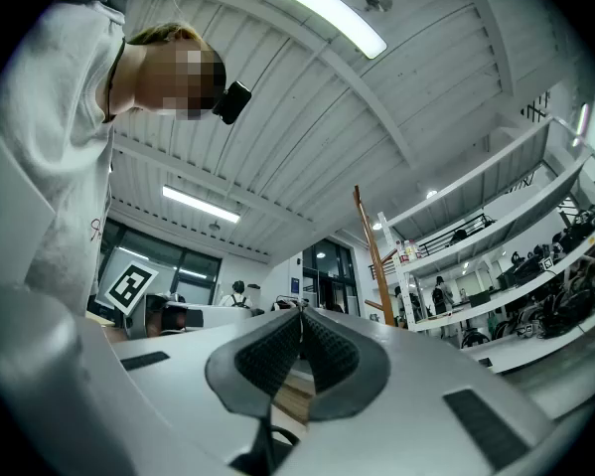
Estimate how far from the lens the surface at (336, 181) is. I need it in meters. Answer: It's roughly 2.09 meters from the lens.
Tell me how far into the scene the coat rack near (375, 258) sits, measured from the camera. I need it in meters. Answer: Somewhere near 0.54 meters.
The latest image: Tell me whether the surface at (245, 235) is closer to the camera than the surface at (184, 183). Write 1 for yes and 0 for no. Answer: 0
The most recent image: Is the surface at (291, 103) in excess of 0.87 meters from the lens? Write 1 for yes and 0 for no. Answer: 1
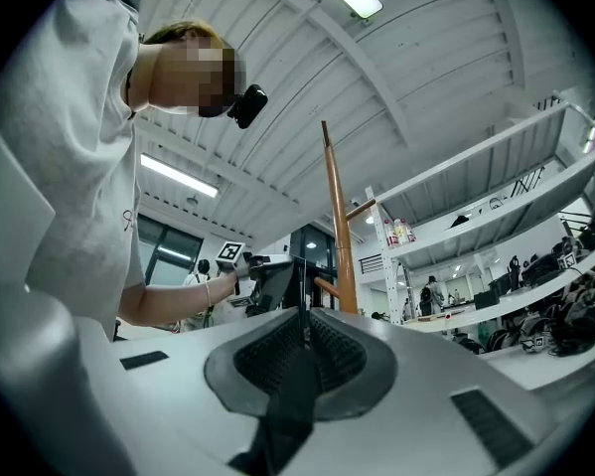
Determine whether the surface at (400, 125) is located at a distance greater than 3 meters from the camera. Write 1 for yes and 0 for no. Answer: 0
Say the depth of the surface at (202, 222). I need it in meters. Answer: I'd estimate 3.22 meters.
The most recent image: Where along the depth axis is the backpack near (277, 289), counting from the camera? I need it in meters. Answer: Around 0.35 meters.
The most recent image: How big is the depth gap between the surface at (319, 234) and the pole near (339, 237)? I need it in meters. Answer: Something like 6.43 meters.
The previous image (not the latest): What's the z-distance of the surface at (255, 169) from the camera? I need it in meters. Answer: The camera is 1.92 meters from the surface at (255, 169).
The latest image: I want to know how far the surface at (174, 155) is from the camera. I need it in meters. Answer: 1.74 meters or so.
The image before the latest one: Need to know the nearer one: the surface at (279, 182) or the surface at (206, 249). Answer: The surface at (279, 182), by the look of it.
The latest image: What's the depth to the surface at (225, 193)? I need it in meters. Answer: Approximately 2.53 meters.
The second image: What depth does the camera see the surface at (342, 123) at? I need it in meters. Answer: About 1.40 meters.
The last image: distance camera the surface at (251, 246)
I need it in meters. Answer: It's roughly 3.95 meters from the lens.
